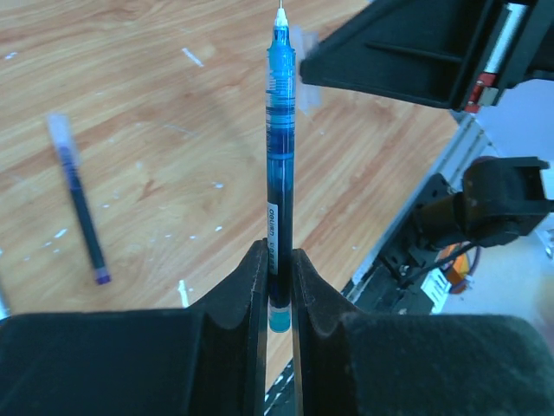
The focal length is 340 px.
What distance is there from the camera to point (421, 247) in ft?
1.426

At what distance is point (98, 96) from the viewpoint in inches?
11.60

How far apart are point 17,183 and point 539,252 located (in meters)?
0.773

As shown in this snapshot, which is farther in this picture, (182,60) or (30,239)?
(182,60)

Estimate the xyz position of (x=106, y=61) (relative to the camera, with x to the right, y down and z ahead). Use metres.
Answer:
(-0.162, -0.137, 0.307)

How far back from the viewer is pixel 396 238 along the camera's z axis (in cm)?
42.5

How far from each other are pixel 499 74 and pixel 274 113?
0.123 metres

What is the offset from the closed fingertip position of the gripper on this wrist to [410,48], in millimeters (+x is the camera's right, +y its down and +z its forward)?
(65, -100, 19)

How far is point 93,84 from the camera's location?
0.970 ft

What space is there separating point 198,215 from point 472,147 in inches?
20.80

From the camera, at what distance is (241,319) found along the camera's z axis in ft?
0.234

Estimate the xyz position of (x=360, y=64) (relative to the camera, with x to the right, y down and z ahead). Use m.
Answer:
(0.041, -0.077, 0.176)

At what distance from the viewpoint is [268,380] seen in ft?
0.982

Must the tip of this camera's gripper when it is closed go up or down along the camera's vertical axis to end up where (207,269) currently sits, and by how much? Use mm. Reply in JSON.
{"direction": "down", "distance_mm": 34}

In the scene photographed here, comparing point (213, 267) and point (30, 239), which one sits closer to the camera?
point (30, 239)

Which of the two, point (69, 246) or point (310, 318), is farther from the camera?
point (69, 246)

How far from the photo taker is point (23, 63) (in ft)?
0.893

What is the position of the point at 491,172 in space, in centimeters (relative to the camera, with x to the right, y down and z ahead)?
(22.2, -4.1, 35.6)

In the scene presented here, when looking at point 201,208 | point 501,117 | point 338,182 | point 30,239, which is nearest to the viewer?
point 30,239

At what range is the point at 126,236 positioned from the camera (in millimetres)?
274

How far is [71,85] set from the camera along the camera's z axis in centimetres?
28.6

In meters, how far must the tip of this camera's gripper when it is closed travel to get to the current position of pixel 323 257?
0.226

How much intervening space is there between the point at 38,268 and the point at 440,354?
0.925 feet

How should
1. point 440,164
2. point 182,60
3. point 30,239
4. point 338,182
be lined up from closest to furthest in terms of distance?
point 30,239 < point 182,60 < point 338,182 < point 440,164

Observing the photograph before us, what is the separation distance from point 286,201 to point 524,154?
689mm

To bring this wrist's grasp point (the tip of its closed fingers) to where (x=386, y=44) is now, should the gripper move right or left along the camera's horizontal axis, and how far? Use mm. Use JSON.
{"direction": "right", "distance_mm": 53}

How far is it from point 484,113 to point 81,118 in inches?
25.89
